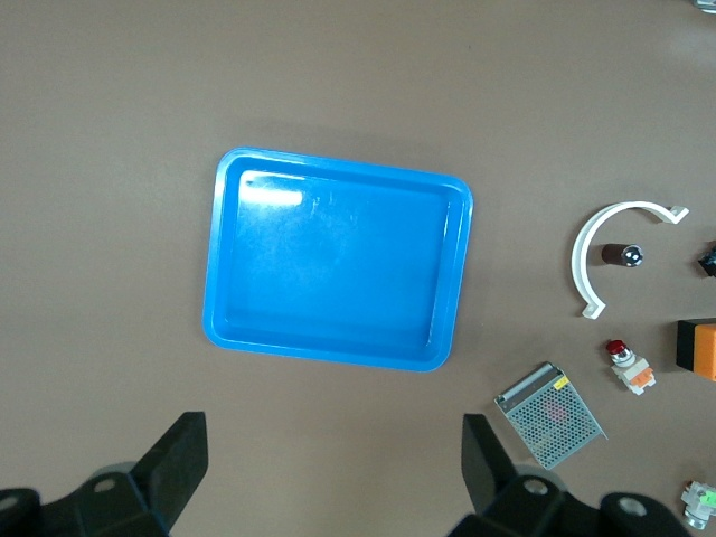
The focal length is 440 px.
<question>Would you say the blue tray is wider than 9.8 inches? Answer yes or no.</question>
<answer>Yes.</answer>
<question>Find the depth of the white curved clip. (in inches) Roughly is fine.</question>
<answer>23</answer>
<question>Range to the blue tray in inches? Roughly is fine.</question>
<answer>23</answer>
